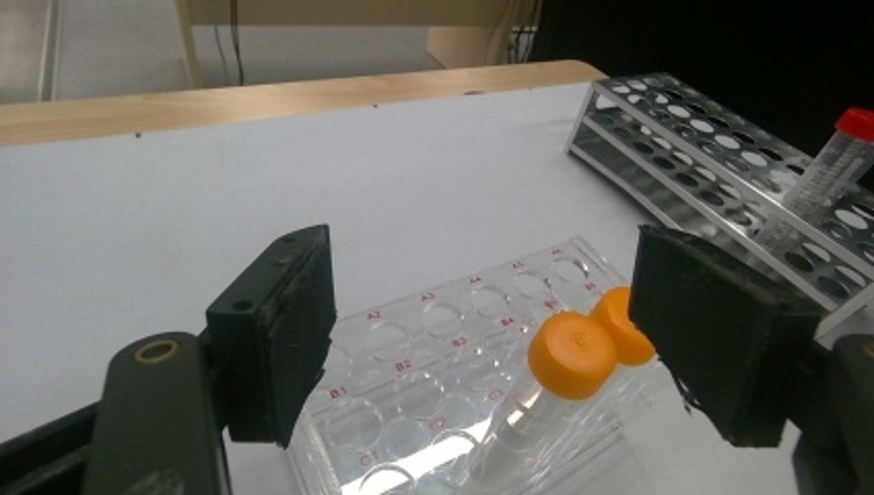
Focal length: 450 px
Across, is the orange cap at pixel 572,349 bigger than 30 millimetres? (yes/no)
Answer:
no
What is the distance between the camera and the orange cap at pixel 572,349?
Answer:
about 113 millimetres
